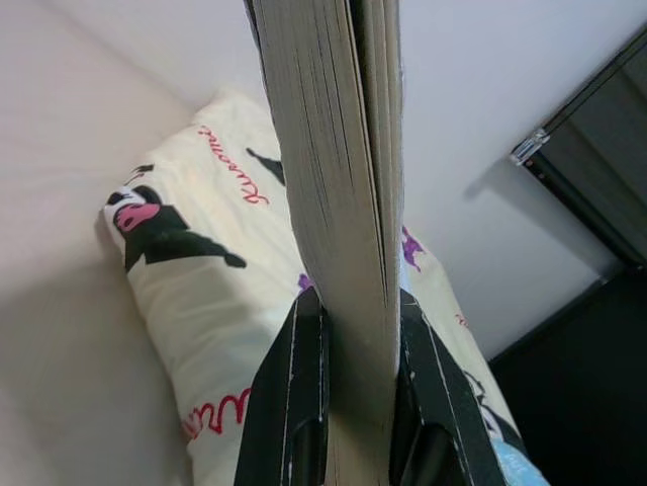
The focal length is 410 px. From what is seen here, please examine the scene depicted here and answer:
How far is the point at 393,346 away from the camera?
7.2cm

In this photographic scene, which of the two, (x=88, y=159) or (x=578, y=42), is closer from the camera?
(x=88, y=159)

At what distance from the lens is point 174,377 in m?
0.298

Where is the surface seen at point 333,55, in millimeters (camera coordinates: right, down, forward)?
(1, -29, 64)

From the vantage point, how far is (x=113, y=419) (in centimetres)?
28.4

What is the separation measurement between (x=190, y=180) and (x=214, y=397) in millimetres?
308

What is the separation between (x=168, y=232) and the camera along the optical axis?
1.245 feet

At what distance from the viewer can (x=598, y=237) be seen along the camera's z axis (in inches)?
38.34

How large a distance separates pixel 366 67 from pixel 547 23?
38.47 inches

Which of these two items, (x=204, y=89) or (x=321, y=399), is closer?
(x=321, y=399)

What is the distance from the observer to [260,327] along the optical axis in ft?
1.044

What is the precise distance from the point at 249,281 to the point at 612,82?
91.2 cm

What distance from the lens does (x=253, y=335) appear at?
31.1 cm

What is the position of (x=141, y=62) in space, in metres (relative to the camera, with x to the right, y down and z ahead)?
(-0.366, -0.352, 0.811)

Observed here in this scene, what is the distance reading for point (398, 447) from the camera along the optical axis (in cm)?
7.2

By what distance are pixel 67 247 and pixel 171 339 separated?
0.155 metres

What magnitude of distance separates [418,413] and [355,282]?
0.023 metres

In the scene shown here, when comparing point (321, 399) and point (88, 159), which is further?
point (88, 159)

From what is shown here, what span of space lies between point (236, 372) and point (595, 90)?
948mm

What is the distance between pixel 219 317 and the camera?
12.24 inches

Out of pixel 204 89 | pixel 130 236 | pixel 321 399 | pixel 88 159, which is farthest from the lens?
pixel 204 89

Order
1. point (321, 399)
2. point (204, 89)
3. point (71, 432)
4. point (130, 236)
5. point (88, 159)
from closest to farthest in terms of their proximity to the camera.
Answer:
1. point (321, 399)
2. point (71, 432)
3. point (130, 236)
4. point (88, 159)
5. point (204, 89)

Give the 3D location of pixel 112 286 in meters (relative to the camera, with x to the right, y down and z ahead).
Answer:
(-0.196, 0.042, 0.376)
